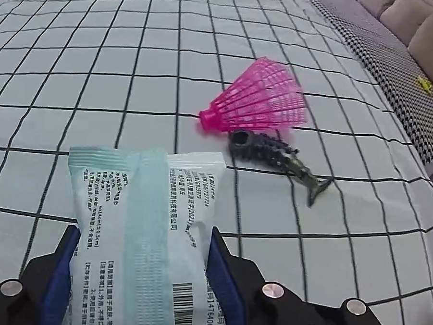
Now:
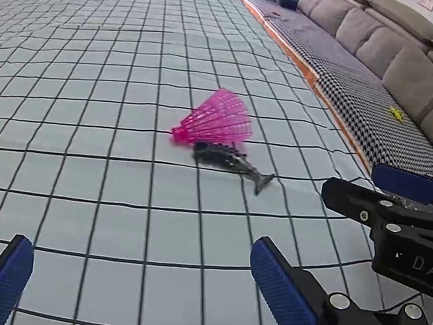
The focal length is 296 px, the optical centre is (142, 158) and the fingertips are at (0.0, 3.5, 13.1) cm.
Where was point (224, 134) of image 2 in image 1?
[270, 120]
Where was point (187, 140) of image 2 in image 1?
[219, 128]
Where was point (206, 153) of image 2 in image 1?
[248, 148]
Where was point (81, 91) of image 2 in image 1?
[82, 62]
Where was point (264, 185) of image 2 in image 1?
[320, 193]
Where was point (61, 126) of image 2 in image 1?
[55, 111]
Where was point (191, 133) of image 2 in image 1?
[224, 118]
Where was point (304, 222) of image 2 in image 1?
[365, 242]
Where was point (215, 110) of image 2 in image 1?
[256, 87]
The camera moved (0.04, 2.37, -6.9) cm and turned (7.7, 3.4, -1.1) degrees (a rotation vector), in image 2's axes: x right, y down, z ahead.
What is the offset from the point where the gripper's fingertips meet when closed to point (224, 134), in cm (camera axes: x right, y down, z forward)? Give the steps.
In image 1: (270, 120)
Lens distortion: large, but it mostly cancels out here
Without the rotation = (270, 120) rotated by (-7.7, -3.4, 1.1) degrees = (249, 163)
Disparity in y = 163 - 134 = 29 px
Pixels from centre = 163 - 158 = 5 px
Depth = (focal length · move down - pixels from centre · move ahead) / disparity = (296 · 2.37 - 5 · (-6.9)) / 29 = (701.52 - (-34.5)) / 29 = 736.02 / 29 = 25.4 cm
Right of the camera ≈ 7.3 cm
Down from the camera ≈ -2.1 cm
From the fingertips = (right, down, depth) - fingertips = (7.3, -2.1, 25.4) - (0.0, 3.5, 13.1) = (7.3, -5.6, 12.3) cm
If I closed now, would that point be between the fingertips? no
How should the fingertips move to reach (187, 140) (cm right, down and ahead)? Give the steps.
In image 1: (219, 128)
Lens distortion: small
Without the rotation = (219, 128) rotated by (-7.7, -3.4, 1.1) degrees = (200, 169)
Disparity in y = 169 - 140 = 29 px
Pixels from centre = 169 - 158 = 11 px
Depth = (focal length · move down - pixels from centre · move ahead) / disparity = (296 · 2.37 - 11 · (-6.9)) / 29 = (701.52 - (-75.9)) / 29 = 777.42 / 29 = 26.8 cm
Right of the camera = (x - centre x) · depth / focal length = (187 - 142) · 26.8 / 296 = 4.1 cm
Down from the camera = (y - centre y) · depth / focal length = (140 - 158) · 26.8 / 296 = -1.6 cm
From the fingertips = (right, down, depth) - fingertips = (4.1, -1.6, 26.8) - (0.0, 3.5, 13.1) = (4.1, -5.1, 13.7) cm
If I closed now, would that point be between the fingertips? no
